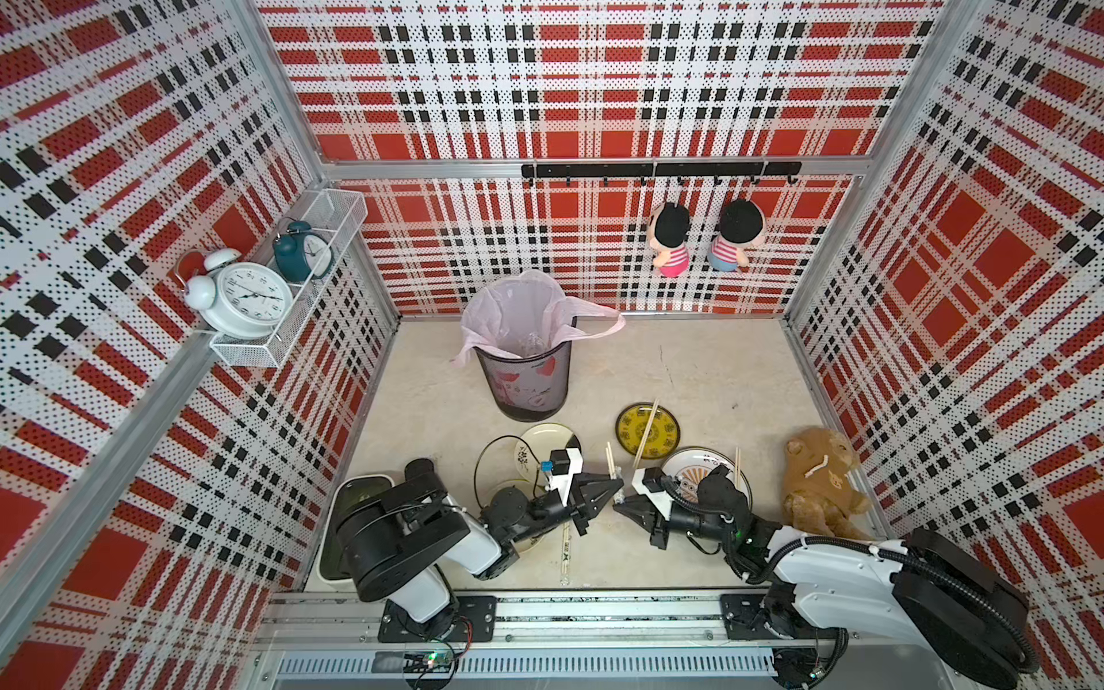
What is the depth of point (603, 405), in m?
1.051
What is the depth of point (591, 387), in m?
1.081
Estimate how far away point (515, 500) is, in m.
0.640
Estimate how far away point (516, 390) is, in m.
0.892
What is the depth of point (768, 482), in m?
0.913
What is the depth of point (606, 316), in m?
0.863
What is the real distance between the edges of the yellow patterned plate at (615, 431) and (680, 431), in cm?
15.3
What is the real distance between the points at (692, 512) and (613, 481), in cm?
13.8
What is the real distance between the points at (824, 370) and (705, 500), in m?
0.712
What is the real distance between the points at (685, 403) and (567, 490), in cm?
49.0
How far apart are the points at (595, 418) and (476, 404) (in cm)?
30.3
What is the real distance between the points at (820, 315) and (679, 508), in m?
0.758
